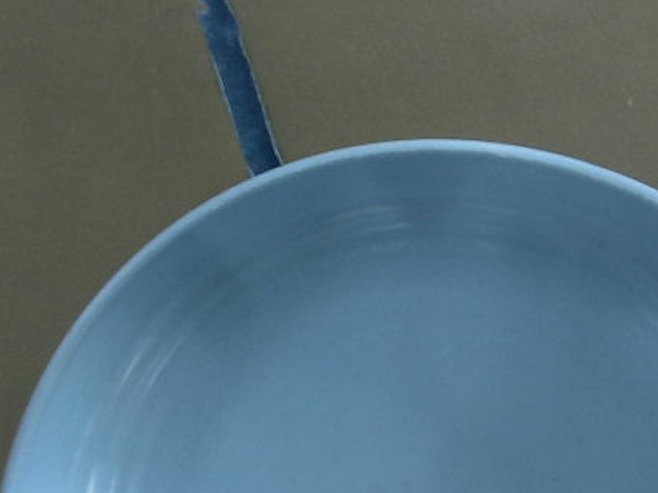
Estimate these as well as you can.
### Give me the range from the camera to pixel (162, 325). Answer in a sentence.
The depth is 17.5 cm.

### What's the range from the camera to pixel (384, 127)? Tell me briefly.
17.9 cm from the camera.

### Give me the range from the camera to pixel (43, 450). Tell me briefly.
About 17.3 cm.

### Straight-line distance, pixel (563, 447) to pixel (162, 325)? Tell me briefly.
About 9.9 cm apart.

